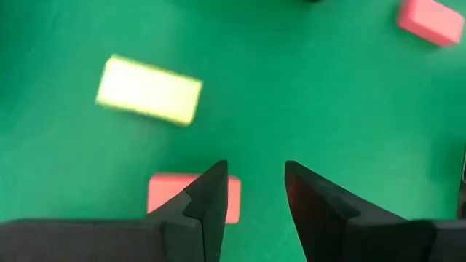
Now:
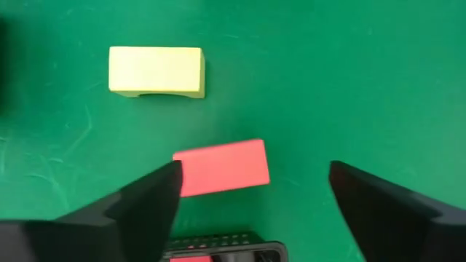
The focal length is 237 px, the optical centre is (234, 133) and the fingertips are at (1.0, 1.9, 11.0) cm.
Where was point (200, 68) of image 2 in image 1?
[195, 100]
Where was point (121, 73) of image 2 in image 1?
[115, 87]
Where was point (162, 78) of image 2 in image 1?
[157, 102]
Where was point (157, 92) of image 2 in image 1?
[148, 114]
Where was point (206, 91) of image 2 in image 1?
[193, 122]
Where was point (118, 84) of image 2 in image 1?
[109, 97]
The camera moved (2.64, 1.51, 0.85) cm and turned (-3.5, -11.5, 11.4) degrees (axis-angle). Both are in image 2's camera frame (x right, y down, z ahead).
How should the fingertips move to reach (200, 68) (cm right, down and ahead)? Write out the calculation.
Same point in image 1: (195, 100)
Lens distortion: small
Without the rotation = (195, 100) rotated by (3.5, 11.5, -11.4) degrees = (235, 89)
Disparity in x = 235 - 200 = 35 px
Pixels from centre = 235 - 234 = 1 px
Depth = (focal length * move right - pixels from centre * move ahead) / disparity = (237 * 2.64 - 1 * 0.85) / 35 = (625.68 - 0.85) / 35 = 624.83 / 35 = 17.9 cm
Right of the camera = (x - centre x) * depth / focal length = (200 - 234) * 17.9 / 237 = -2.6 cm
Down from the camera = (y - centre y) * depth / focal length = (68 - 133) * 17.9 / 237 = -4.9 cm
From the fingertips = (right, down, depth) - fingertips = (-2.6, -4.9, 17.9) - (1.0, 1.9, 11.0) = (-3.6, -6.8, 6.9) cm
Between the fingers? no
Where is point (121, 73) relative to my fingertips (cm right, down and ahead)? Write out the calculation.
Same point in image 1: (115, 87)
Lens distortion: small
Without the rotation = (115, 87) rotated by (3.5, 11.5, -11.4) degrees = (161, 94)
Disparity in x = 161 - 121 = 40 px
Pixels from centre = 161 - 234 = -73 px
Depth = (focal length * move right - pixels from centre * move ahead) / disparity = (237 * 2.64 - (-73) * 0.85) / 40 = (625.68 - (-62.05)) / 40 = 687.73 / 40 = 17.2 cm
Right of the camera = (x - centre x) * depth / focal length = (121 - 234) * 17.2 / 237 = -8.2 cm
Down from the camera = (y - centre y) * depth / focal length = (73 - 133) * 17.2 / 237 = -4.4 cm
From the fingertips = (right, down, depth) - fingertips = (-8.2, -4.4, 17.2) - (1.0, 1.9, 11.0) = (-9.2, -6.3, 6.2) cm
Between the fingers? no
